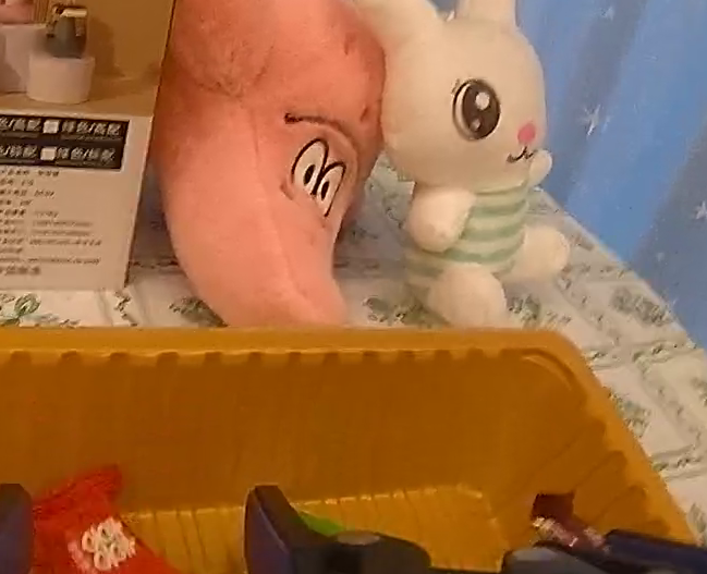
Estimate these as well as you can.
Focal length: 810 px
Quick one: depth of point (271, 104) (inches)?
approximately 15.0 in
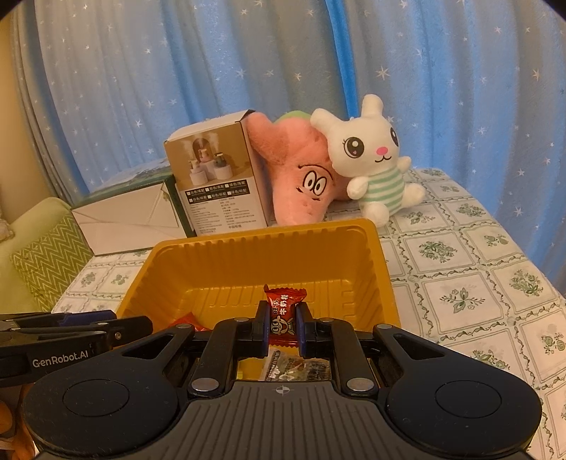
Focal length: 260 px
Quick one: depth of point (249, 34) (inches)?
approximately 18.8 in
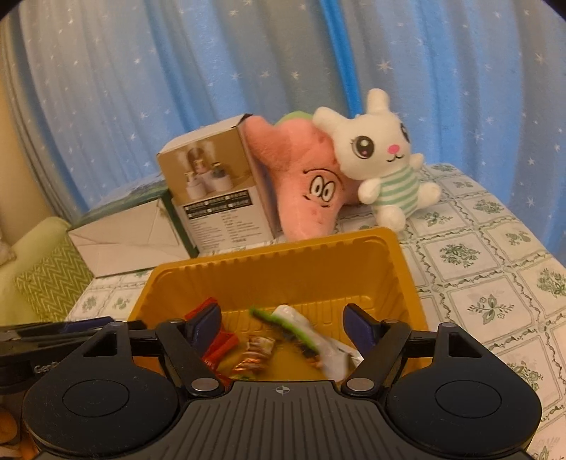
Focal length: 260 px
Quick one: depth of point (230, 116) (inches)?
approximately 23.7 in
